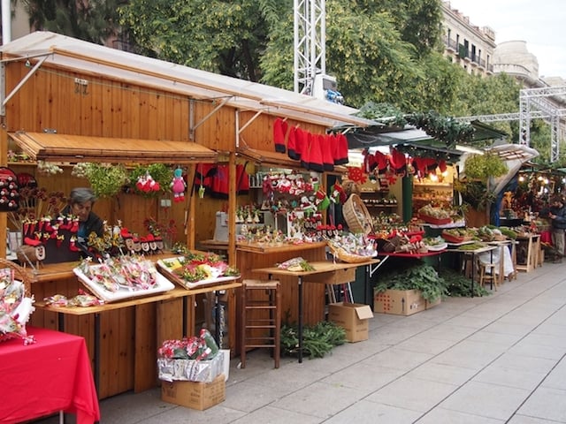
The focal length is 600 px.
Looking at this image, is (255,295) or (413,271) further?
(413,271)

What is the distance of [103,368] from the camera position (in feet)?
17.7

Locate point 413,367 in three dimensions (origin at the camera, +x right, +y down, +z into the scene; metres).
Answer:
(1.39, 1.66, 6.39)

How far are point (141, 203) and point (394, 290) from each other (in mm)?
4514

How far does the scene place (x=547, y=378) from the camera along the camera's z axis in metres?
6.06

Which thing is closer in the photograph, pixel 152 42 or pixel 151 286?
pixel 151 286

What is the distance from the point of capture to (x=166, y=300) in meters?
5.62

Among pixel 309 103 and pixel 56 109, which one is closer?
pixel 56 109

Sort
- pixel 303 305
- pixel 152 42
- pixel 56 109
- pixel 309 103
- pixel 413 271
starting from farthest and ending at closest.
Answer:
pixel 152 42 → pixel 413 271 → pixel 303 305 → pixel 309 103 → pixel 56 109

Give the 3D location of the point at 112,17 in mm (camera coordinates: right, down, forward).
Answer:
(-4793, -5490, 16891)

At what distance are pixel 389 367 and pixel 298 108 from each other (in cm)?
296

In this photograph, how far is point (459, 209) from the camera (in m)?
13.5

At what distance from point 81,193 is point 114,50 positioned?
4.99 ft

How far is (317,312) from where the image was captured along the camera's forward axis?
321 inches

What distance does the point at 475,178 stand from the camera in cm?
1412

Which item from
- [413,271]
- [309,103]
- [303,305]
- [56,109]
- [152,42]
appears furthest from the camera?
[152,42]

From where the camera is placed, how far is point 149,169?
19.6 feet

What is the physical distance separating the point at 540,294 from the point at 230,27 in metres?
11.2

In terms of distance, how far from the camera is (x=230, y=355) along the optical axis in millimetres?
6660

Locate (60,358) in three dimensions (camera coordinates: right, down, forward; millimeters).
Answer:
(-1489, 980, 4016)

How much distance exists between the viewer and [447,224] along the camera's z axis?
12.1 m

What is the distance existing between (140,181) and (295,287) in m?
2.93

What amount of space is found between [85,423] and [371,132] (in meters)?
5.82
